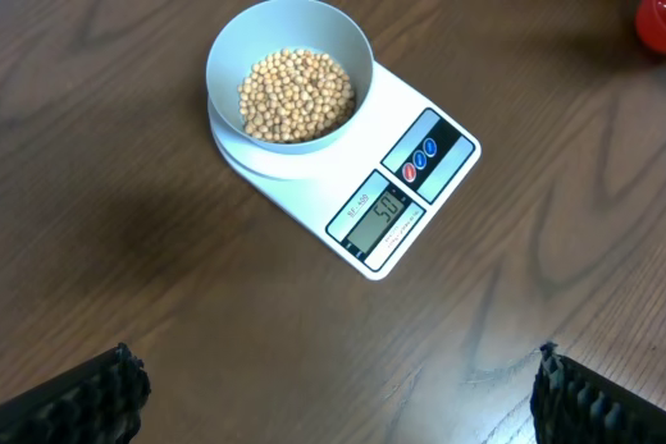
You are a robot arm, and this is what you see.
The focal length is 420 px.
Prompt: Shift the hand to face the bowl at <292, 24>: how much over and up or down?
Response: Move 3.8 centimeters left and 7.4 centimeters up to align with the bowl.

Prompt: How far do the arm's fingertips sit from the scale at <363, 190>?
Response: I estimate 25.6 centimeters.

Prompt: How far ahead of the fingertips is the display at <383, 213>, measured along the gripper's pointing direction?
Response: Estimated 24.2 centimeters.

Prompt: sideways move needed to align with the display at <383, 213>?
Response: Estimate: 3.4 centimeters right.

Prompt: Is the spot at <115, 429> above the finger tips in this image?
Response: No.

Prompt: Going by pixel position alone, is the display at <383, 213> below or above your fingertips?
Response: In the photo, the display at <383, 213> is above the fingertips.

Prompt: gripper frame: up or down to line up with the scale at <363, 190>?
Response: In the gripper's frame, the vertical direction toward the scale at <363, 190> is down.

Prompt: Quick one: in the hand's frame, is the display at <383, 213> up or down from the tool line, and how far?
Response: The up/down offset of the display at <383, 213> from the tool axis, in the tool frame, is 6.5 centimeters down.

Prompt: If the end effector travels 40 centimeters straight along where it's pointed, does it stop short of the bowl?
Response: no

